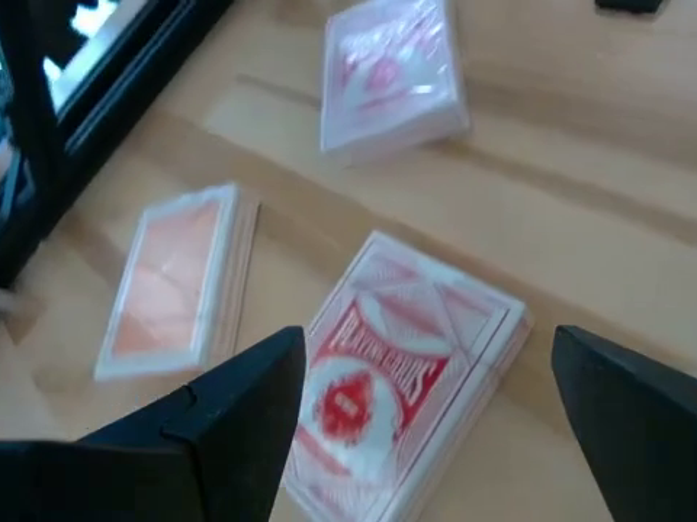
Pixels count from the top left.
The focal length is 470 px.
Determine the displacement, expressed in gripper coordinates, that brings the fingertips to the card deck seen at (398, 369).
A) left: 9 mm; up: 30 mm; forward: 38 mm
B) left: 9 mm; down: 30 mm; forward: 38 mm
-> B) left: 9 mm; down: 30 mm; forward: 38 mm
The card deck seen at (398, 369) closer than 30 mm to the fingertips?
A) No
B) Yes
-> A) No
